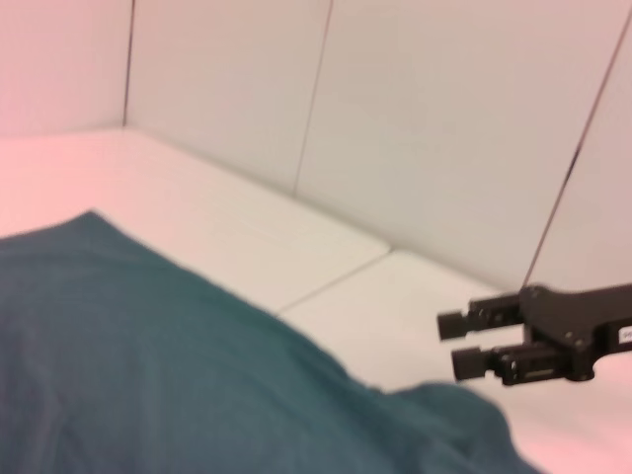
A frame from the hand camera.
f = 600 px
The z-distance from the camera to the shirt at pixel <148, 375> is 51 cm.
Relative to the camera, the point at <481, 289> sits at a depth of 79 cm.
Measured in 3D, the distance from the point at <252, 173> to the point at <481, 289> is 43 cm.
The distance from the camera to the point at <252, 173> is 101 cm.
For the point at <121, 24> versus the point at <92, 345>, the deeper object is the point at <121, 24>.
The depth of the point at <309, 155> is 94 cm.
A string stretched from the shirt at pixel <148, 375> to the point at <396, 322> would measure 29 cm.
